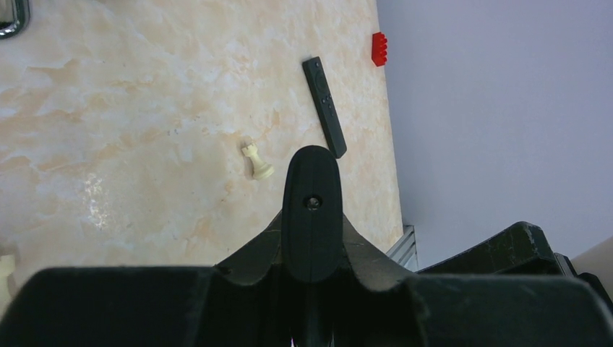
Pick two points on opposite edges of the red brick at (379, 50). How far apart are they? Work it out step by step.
Physical size ≈ 7.4 cm
Endpoints: (379, 32), (379, 66)
Size in the image = 66 - 32 = 34 px
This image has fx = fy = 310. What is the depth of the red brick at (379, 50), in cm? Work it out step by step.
Distance from the camera = focal length · physical size / size in the image = 310 · 7.4 / 34 = 67.5 cm
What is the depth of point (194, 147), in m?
0.28
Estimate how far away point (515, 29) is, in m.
0.63
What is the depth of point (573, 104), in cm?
60.0
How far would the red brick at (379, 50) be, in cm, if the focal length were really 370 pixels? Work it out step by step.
Distance from the camera = focal length · physical size / size in the image = 370 · 7.4 / 34 = 80.5 cm
